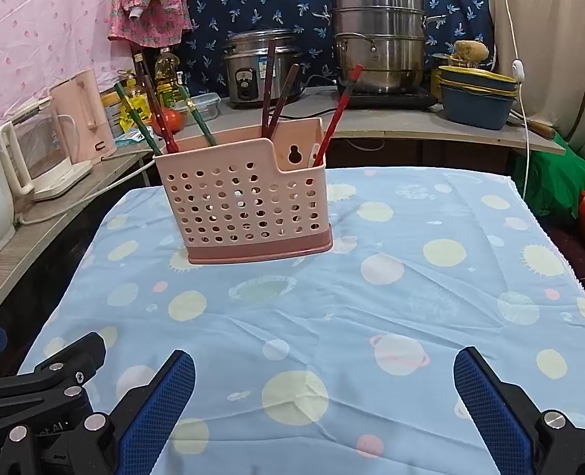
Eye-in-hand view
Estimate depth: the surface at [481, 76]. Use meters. Around 0.597 meters.
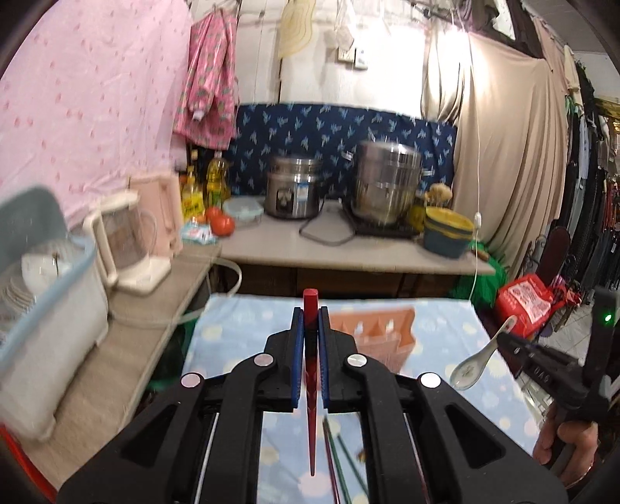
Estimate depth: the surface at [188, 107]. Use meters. Around 0.786 meters.
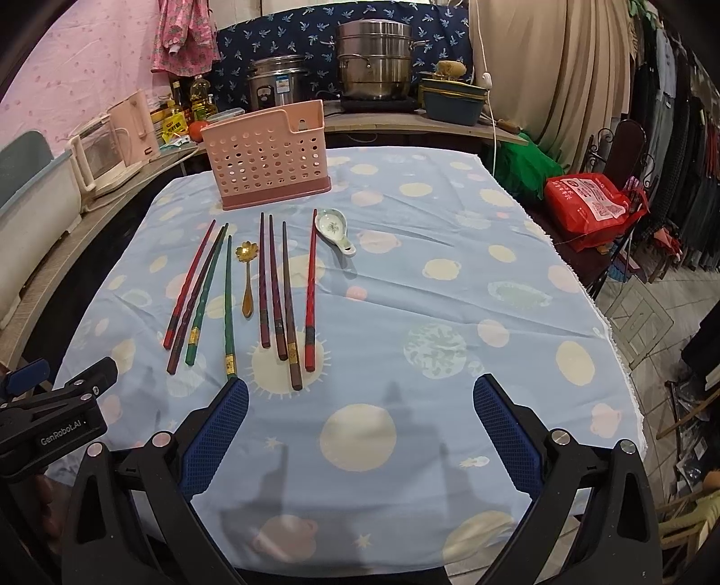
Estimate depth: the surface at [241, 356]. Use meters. Around 0.219 meters.
